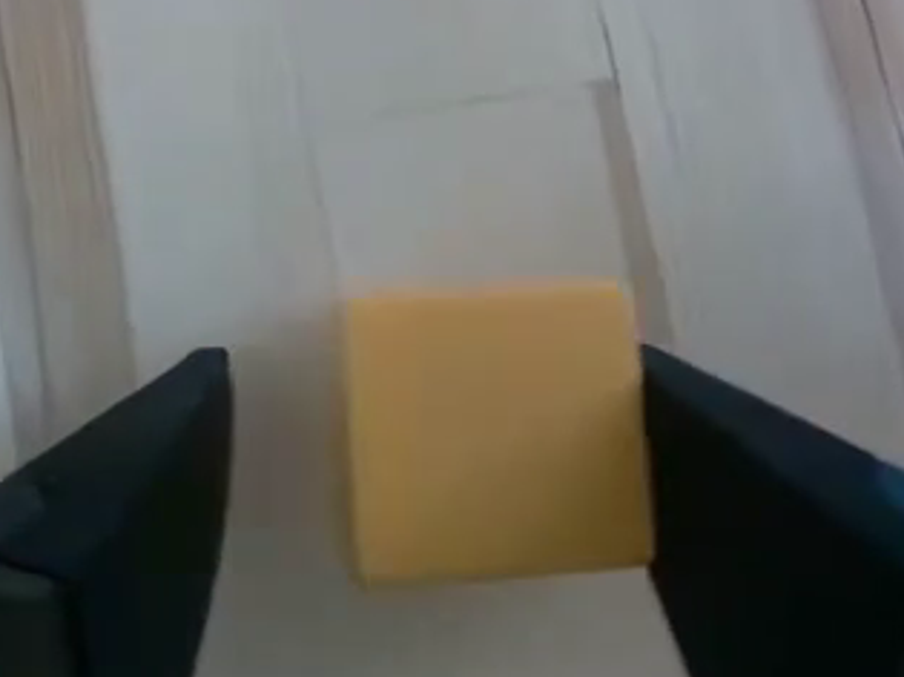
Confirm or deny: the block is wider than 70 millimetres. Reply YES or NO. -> NO
